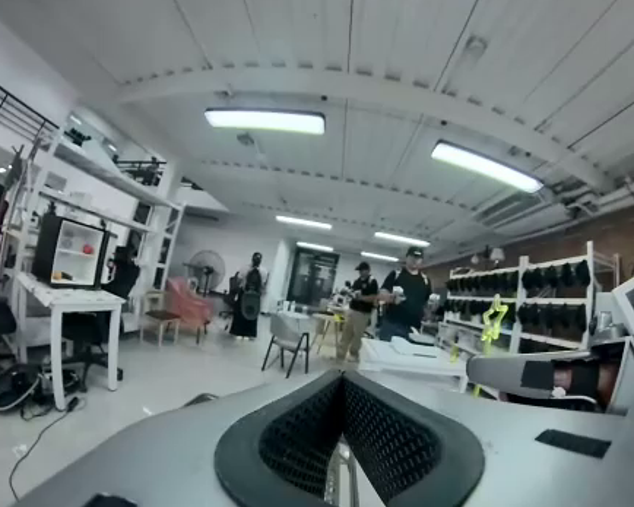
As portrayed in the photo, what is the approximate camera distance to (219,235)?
5071 mm

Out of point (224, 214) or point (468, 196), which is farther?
point (224, 214)

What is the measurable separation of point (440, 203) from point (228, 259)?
4520mm

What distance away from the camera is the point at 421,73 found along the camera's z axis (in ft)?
4.369

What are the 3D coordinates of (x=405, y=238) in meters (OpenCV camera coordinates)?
(1.904, -0.327, 4.541)

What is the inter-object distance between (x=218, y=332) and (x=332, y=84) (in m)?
3.787

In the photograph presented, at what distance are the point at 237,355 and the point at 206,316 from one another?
2.527ft

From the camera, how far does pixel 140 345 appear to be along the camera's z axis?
2.135 m

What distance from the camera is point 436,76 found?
51.50 inches

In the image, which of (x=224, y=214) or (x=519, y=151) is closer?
(x=519, y=151)

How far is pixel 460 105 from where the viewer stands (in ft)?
4.653

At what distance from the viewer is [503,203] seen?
8.373 ft

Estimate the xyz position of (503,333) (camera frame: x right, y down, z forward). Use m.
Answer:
(2.520, 1.085, 2.305)

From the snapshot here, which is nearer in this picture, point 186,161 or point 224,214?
point 186,161

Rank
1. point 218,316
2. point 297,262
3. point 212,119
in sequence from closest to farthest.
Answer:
point 212,119
point 218,316
point 297,262

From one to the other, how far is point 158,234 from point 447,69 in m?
3.741

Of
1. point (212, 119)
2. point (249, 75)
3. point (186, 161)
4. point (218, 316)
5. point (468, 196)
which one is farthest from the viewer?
point (218, 316)

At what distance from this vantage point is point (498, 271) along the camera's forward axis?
2.603m

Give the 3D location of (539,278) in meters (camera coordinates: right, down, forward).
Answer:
(2.510, 0.258, 1.796)

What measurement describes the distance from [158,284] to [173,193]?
1.466 meters

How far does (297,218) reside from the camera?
4.696m

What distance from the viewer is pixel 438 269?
5107 mm

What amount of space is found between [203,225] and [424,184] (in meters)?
4.840
